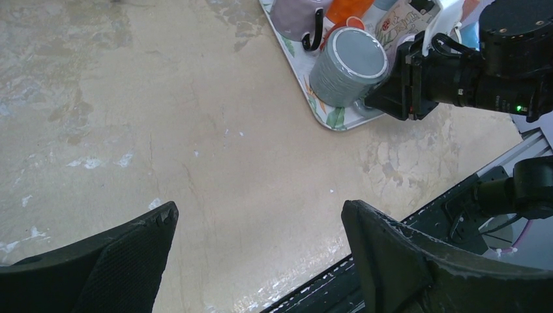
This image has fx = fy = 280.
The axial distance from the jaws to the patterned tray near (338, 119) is 289 mm.
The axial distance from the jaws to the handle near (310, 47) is 375 mm.
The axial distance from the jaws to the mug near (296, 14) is 379 mm.
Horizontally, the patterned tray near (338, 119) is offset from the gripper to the right.
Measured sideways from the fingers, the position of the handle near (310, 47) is 58 mm to the right.
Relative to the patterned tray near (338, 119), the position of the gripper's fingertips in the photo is lower.
